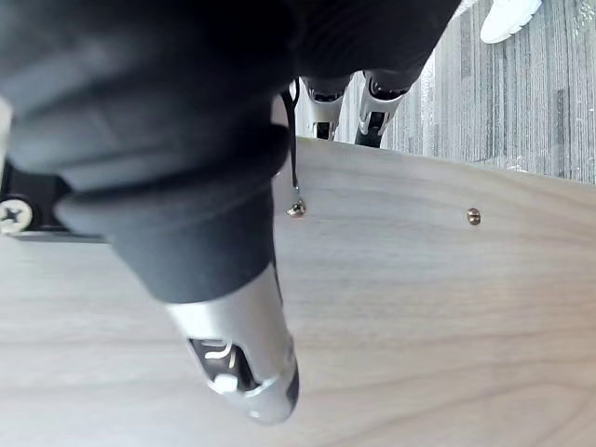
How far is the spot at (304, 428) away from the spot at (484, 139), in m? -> ~0.917 m
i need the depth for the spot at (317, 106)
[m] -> ~0.144 m
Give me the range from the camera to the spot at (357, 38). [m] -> ~0.068 m
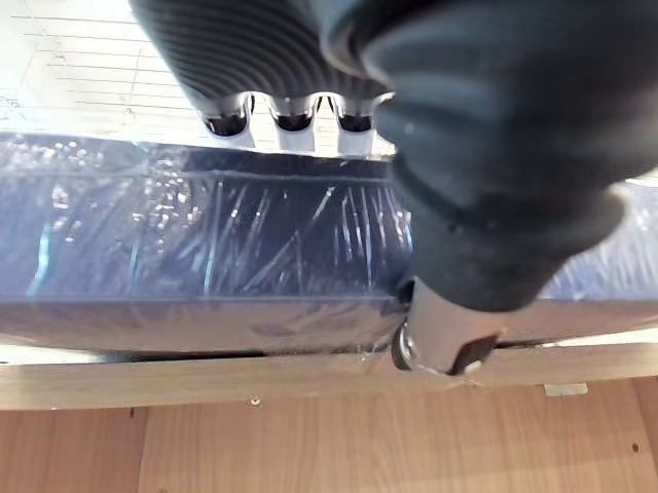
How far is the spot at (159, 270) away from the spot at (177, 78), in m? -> ~0.047 m
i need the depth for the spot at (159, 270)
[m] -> ~0.082 m
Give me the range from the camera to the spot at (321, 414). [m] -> ~0.364 m
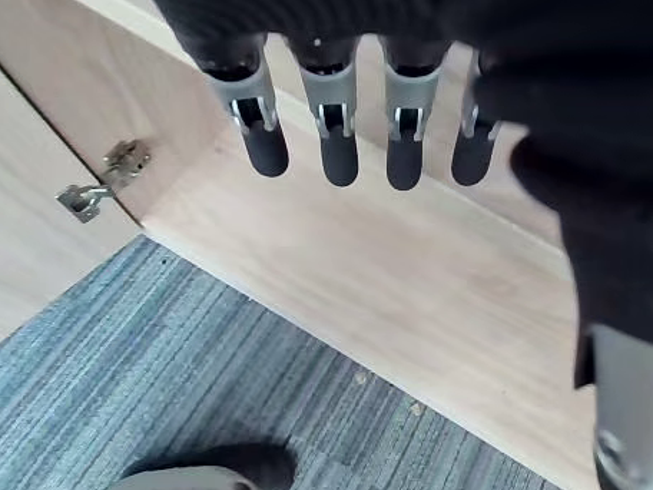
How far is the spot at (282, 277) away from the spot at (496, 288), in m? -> ~0.287 m
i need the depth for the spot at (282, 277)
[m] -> ~0.574 m
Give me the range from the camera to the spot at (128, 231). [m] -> ~0.581 m
